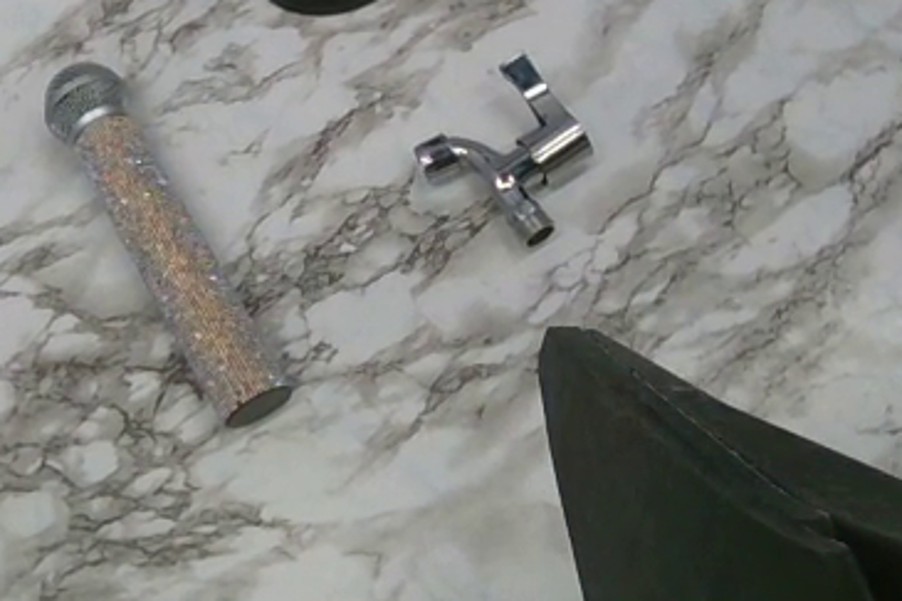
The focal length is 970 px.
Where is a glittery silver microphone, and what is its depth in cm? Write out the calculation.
Position in the image: (166, 248)
Endpoints: (134, 259), (197, 224)
Apparent size = √((197 - 134)² + (259 - 224)²) = 72 px
Actual size ≈ 3.8 cm
Depth = focal length × actual size / apparent size = 970 × 3.8 / 72 = 51.2 cm
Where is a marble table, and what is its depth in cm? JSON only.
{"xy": [698, 72], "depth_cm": 52.2}
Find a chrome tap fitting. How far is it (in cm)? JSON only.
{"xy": [505, 152], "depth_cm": 52.6}
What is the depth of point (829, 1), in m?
0.523
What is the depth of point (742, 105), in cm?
51.0
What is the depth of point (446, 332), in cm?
49.4
